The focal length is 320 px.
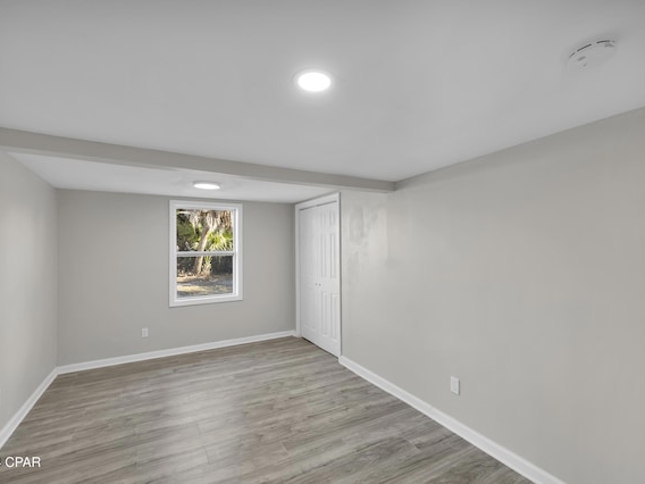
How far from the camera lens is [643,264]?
1629 mm

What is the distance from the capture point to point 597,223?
5.87ft

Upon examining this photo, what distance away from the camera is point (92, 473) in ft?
6.98

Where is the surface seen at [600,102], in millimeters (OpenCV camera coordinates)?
(1375, -689, 1566)

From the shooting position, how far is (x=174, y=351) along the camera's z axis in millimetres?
4457

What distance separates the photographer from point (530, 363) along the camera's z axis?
2108 mm

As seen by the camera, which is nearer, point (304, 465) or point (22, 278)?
point (304, 465)

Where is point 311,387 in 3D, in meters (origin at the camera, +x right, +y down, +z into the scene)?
(-0.11, 1.56, 3.40)

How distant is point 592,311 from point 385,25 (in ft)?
6.27

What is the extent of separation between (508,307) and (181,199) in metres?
4.21

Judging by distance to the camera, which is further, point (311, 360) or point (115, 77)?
point (311, 360)

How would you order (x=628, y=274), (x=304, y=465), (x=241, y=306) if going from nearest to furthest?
(x=628, y=274)
(x=304, y=465)
(x=241, y=306)

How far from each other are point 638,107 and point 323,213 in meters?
3.42

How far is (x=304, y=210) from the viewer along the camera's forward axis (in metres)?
5.12

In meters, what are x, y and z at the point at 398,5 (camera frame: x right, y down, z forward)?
(0.22, -0.68, 0.91)

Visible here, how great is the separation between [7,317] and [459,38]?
351 cm

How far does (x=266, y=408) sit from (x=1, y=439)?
6.47 feet

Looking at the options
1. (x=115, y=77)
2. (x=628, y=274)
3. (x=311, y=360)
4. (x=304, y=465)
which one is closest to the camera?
(x=115, y=77)

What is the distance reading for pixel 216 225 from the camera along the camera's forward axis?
16.3ft

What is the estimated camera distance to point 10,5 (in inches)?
35.4

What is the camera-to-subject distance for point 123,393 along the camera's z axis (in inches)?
130

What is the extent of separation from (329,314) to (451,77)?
3.62 m

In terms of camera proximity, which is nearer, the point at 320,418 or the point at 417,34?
the point at 417,34
